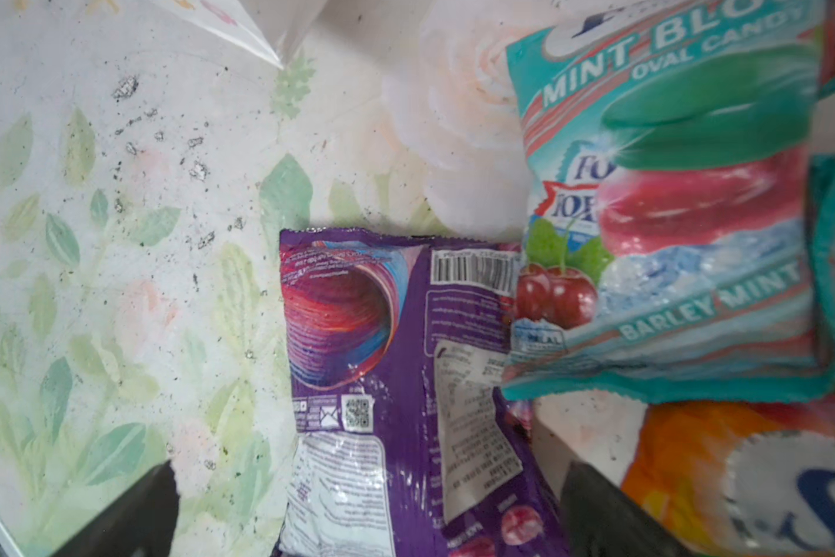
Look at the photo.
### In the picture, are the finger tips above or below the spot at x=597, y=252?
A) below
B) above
A

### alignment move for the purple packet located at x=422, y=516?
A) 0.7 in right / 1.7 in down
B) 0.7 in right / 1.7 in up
A

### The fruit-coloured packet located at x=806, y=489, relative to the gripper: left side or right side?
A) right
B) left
A

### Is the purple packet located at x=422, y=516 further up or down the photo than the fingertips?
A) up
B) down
B

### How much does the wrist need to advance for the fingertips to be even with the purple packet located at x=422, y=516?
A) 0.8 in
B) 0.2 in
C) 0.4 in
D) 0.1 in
A

